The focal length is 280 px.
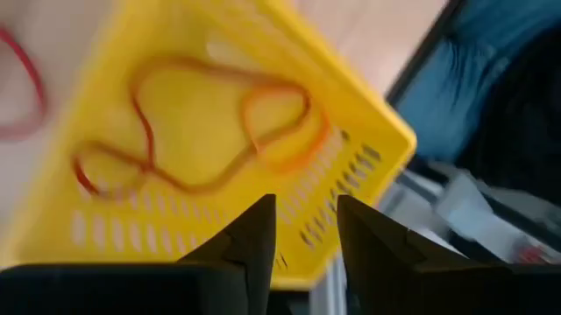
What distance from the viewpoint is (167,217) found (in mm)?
147

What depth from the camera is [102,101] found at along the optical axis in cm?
12.2

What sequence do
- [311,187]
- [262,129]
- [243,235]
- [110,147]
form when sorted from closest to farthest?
1. [243,235]
2. [110,147]
3. [262,129]
4. [311,187]

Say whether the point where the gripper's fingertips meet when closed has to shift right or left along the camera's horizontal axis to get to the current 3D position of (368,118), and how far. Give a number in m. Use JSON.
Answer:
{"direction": "right", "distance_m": 0.036}

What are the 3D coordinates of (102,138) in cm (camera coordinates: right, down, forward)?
(-8.2, -1.0, 12.8)

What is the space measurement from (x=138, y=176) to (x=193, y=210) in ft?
0.113

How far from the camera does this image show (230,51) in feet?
0.459

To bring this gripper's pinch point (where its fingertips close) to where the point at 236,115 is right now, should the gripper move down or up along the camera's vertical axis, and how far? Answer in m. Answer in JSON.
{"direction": "up", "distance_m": 0.044}

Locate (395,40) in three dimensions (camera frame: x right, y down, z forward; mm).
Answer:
(79, -84, 197)

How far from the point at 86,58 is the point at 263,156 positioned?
0.102m

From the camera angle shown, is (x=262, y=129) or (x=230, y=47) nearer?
(x=230, y=47)

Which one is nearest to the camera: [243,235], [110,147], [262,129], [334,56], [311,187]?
[243,235]

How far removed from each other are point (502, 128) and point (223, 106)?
59.6 cm

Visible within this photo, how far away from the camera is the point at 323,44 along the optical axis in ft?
0.344

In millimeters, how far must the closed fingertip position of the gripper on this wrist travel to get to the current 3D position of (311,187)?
87

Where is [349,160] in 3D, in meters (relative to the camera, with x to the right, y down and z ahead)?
(0.042, 0.000, 0.181)

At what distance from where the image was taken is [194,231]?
0.149 metres

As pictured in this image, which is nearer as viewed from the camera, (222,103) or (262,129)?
(222,103)

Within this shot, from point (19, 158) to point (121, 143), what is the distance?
3.9cm

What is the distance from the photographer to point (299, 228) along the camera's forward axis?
0.629 ft

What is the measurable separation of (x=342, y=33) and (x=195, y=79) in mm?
94

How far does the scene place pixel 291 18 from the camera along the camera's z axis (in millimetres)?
98

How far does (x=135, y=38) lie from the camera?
0.117 m

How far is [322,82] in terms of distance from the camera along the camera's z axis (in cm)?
14.6

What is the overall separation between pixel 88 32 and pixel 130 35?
0.049 ft

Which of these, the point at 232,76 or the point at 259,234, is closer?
the point at 259,234

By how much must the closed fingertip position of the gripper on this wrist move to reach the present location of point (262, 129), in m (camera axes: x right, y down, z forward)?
(-0.022, -0.037, 0.062)
